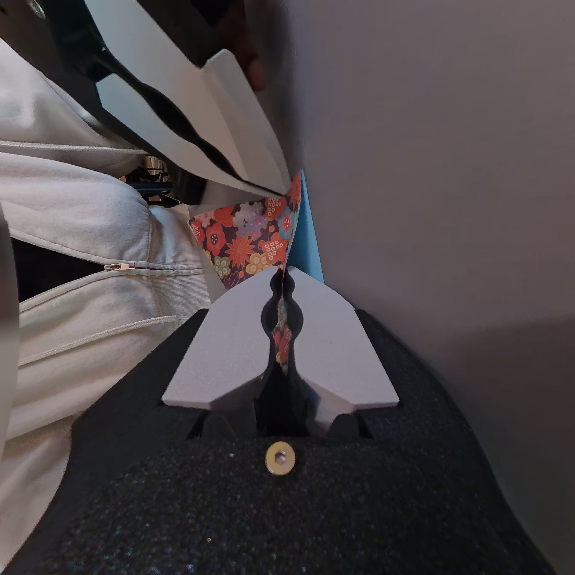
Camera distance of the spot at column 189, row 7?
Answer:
Around 7.4 cm.
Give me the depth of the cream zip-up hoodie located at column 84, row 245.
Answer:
26.1 cm from the camera.
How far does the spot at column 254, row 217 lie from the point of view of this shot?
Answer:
15.0 cm.
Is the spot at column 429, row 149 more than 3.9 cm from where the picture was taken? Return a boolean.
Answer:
True
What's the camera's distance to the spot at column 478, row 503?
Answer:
Its depth is about 4.8 cm.
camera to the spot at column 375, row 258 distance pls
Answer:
Estimated at 9.5 cm.
